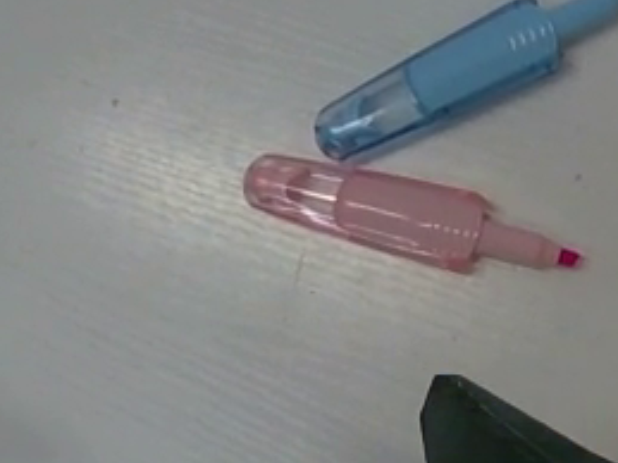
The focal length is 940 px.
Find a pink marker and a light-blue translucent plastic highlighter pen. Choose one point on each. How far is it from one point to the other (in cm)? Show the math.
Pink marker: at (418, 220), depth: about 31.2 cm
Light-blue translucent plastic highlighter pen: at (509, 48), depth: about 30.2 cm
Difference in the image plane: about 6.1 cm
Depth difference = 31.2 - 30.2 = 1.0 cm
Total distance = sqrt(difference in the image plane^2 + depth difference^2) = sqrt(6.1^2 + 1.0^2) = 6.2 cm
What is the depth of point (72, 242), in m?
0.373
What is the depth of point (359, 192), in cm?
32.0
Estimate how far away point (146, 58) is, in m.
0.367
